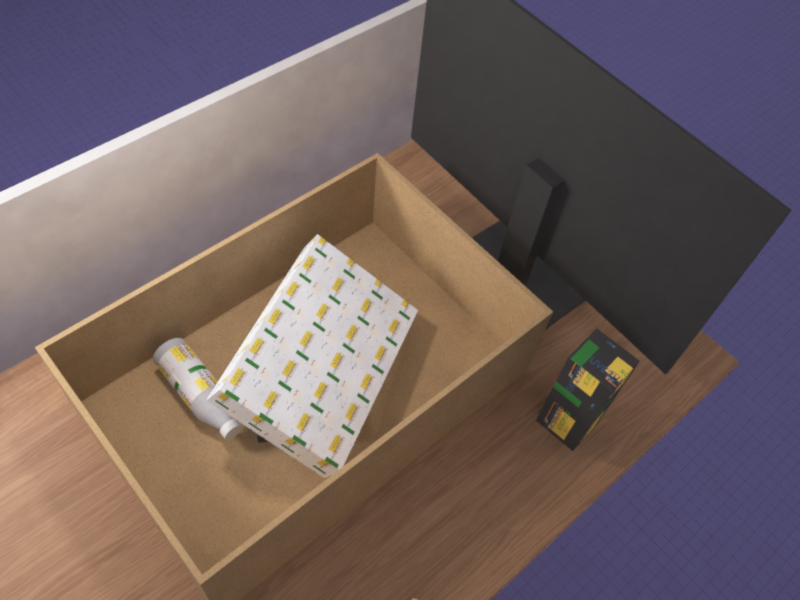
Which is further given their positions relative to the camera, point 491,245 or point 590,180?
point 491,245

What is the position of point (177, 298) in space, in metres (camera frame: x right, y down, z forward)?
(-0.336, -0.002, 1.156)

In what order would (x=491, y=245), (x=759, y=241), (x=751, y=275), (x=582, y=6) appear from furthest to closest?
(x=582, y=6) > (x=751, y=275) > (x=491, y=245) > (x=759, y=241)

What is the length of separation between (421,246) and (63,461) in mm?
650

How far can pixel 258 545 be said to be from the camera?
0.923 m

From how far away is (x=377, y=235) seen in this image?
138.9cm

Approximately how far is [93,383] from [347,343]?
39.0 centimetres

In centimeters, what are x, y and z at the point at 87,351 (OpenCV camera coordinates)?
(-44.7, 7.4, 109.6)

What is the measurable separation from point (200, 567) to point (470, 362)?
51.3cm

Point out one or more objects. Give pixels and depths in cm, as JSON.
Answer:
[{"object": "box", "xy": [316, 358], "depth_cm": 110.7}]

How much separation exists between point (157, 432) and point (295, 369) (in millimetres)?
247

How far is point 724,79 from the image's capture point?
9.884ft

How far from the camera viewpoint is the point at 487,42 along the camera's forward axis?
1103 millimetres

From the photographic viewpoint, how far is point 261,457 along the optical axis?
113.9 centimetres

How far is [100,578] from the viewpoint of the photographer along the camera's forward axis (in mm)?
1031

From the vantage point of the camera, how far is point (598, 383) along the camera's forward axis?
3.370 feet

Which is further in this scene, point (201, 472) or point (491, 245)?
point (491, 245)

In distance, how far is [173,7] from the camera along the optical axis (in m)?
3.012
